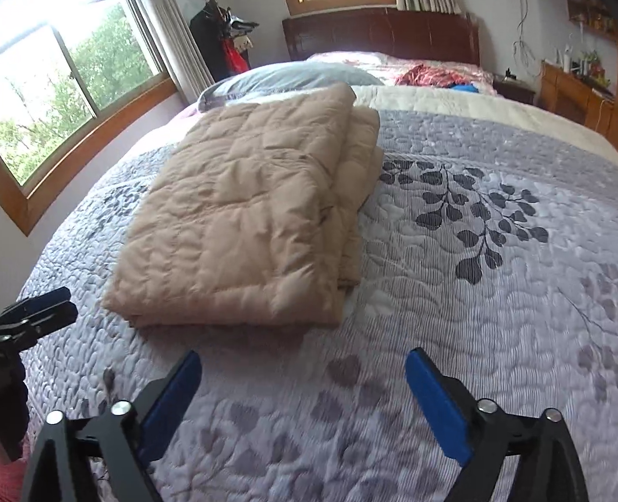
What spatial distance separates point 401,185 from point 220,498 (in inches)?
13.05

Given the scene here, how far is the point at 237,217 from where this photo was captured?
17.7 centimetres

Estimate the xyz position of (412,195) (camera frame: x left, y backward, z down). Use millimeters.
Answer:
(-107, -262, -59)

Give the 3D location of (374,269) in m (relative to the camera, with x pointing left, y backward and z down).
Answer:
(-0.054, -0.216, 0.014)

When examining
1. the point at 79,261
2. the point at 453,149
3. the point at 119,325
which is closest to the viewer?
the point at 119,325

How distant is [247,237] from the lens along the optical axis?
166 millimetres

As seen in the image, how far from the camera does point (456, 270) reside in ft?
0.648

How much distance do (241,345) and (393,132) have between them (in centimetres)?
34.1

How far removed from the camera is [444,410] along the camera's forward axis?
0.236 ft

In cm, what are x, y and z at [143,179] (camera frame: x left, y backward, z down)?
(34.5, -47.8, -16.0)

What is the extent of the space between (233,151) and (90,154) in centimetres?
154.2

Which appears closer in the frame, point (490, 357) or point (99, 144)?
point (490, 357)

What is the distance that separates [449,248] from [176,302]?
8.67 inches

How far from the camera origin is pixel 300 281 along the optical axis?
0.143 meters

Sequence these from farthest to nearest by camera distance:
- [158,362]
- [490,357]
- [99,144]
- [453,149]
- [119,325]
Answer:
[99,144]
[453,149]
[119,325]
[158,362]
[490,357]

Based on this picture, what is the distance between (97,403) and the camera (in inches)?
7.12

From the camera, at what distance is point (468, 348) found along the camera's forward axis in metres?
0.156

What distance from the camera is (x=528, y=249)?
0.622ft

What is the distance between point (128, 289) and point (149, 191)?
11.5 cm

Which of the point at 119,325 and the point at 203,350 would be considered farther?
the point at 119,325

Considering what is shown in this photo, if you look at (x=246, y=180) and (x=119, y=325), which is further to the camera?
(x=119, y=325)

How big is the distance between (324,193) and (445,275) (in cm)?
11.8

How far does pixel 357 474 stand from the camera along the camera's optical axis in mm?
121
